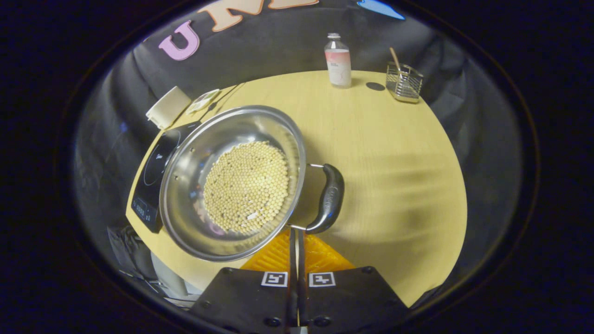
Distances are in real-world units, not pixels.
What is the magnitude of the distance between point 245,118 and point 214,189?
161 mm

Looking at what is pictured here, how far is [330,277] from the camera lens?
2.40 inches

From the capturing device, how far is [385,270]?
137 millimetres

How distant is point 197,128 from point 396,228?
0.404 m

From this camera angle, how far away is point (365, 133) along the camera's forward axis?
25.7cm

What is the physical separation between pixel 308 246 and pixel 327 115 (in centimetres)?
28.8

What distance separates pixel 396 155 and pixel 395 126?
0.282 feet

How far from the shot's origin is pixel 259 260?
85mm

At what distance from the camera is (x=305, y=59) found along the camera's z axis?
39.4cm

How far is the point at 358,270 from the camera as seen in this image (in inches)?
2.50

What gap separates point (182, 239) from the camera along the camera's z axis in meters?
0.159

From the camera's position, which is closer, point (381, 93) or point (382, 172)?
point (382, 172)

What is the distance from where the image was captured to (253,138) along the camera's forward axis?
0.883 feet

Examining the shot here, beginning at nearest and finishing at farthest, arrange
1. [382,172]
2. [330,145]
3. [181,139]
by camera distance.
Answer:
[382,172]
[330,145]
[181,139]

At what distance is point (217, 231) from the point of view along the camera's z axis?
0.206 m

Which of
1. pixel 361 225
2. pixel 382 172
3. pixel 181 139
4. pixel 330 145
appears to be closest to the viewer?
pixel 361 225

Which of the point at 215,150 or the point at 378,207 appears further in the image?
the point at 215,150

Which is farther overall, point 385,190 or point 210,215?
point 210,215

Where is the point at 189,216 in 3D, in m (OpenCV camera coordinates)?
(-0.204, 0.098, 0.213)

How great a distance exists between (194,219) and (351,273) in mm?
273

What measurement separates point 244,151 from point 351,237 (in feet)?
0.802

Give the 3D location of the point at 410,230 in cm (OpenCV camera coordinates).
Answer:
(16.8, 10.0, 15.7)

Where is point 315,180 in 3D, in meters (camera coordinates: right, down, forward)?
(0.028, 0.018, 0.233)
